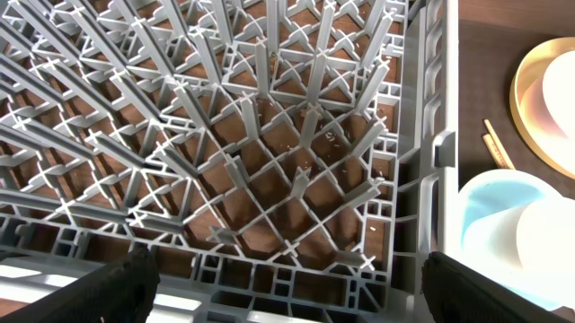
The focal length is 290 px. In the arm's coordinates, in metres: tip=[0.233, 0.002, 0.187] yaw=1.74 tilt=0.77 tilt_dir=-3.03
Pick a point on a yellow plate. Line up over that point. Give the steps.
Yellow plate: pixel (542, 55)
Spot straight below the gripper: (277, 259)
Error right in the picture: about 0.304 m
Error up in the picture: about 0.230 m
Picture right, in the arm's axes = (cos(yaw), sin(yaw)) = (cos(1.74), sin(1.74)) = (-0.168, 0.986)
Picture up, in the arm's axes = (-sin(yaw), cos(yaw)) = (-0.986, -0.168)
Move = error right * picture right + error up * picture up = 0.304 * (-0.168, 0.986) + 0.230 * (-0.986, -0.168) = (-0.278, 0.261) m
Target = tip + move = (0.233, 0.002) + (-0.278, 0.261) = (-0.045, 0.263) m
Distance to move = sqrt((-0.278)^2 + 0.261^2) = 0.381 m
Lined up to begin with (within 0.02 m)? 0.381 >= 0.02, so no
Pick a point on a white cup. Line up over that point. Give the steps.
White cup: pixel (519, 240)
Spot straight below the gripper: (277, 259)
Error right in the picture: about 0.170 m
Error up in the picture: about 0.015 m
Picture right, in the arm's axes = (cos(yaw), sin(yaw)) = (cos(1.74), sin(1.74)) = (-0.168, 0.986)
Picture up, in the arm's axes = (-sin(yaw), cos(yaw)) = (-0.986, -0.168)
Move = error right * picture right + error up * picture up = 0.170 * (-0.168, 0.986) + 0.015 * (-0.986, -0.168) = (-0.043, 0.165) m
Target = tip + move = (0.233, 0.002) + (-0.043, 0.165) = (0.190, 0.167) m
Distance to move = sqrt((-0.043)^2 + 0.165^2) = 0.171 m
Lined up to begin with (within 0.02 m)? 0.171 >= 0.02, so no
